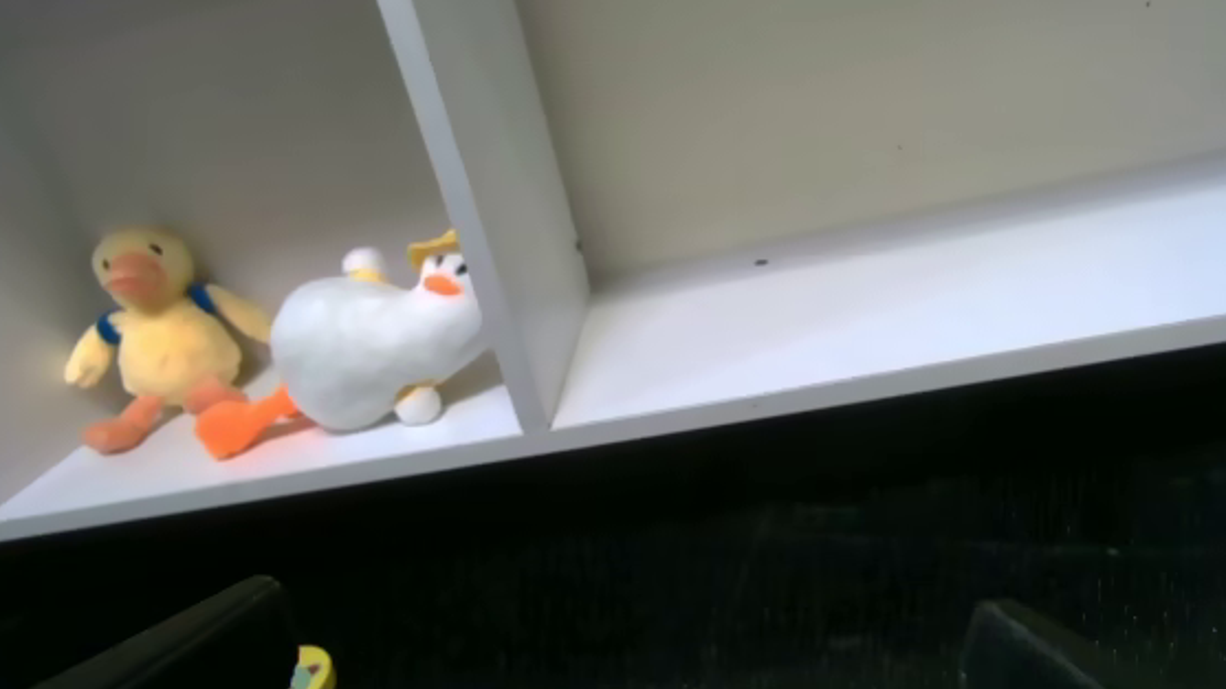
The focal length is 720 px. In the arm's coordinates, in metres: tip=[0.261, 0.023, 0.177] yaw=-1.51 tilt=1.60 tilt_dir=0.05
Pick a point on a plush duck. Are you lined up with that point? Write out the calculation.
Plush duck: pixel (172, 346)
Where the gripper would land if lowered straight down: below the picture
Gap right in the picture ≈ -0.295 m
Gap up in the picture ≈ 0.303 m
Picture right, in the arm's axes = (cos(yaw), sin(yaw)) = (cos(-1.51), sin(-1.51)) = (0.061, -0.998)
Picture up, in the arm's axes = (-sin(yaw), cos(yaw)) = (0.998, 0.061)
Move = gap right × picture right + gap up × picture up = -0.295 × (0.061, -0.998) + 0.303 × (0.998, 0.061) = (0.284, 0.313) m
New position = tip + move = (0.261, 0.023) + (0.284, 0.313) = (0.545, 0.336) m
Distance to move = √(0.284² + 0.313²) = 0.423 m
Lined up (within 0.02 m)? 0.423 ≥ 0.02, so no
